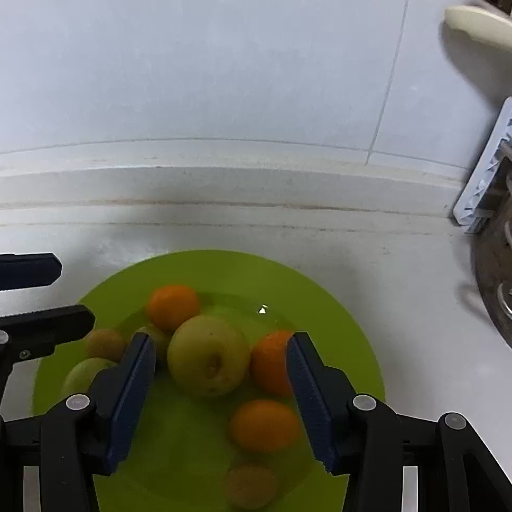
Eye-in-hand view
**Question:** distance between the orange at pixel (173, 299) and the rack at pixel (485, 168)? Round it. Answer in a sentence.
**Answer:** The Euclidean distance from the orange to the rack measures 31 centimetres.

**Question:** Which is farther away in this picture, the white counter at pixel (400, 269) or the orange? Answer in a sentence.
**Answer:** When the white counter and the orange are compared by camera distance, the farther is the white counter.

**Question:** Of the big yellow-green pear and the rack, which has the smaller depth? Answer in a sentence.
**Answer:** Out of the big yellow-green pear and the rack, closest to the camera is the big yellow-green pear.

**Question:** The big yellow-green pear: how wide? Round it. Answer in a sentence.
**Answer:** The true width of the big yellow-green pear is 5 centimetres.

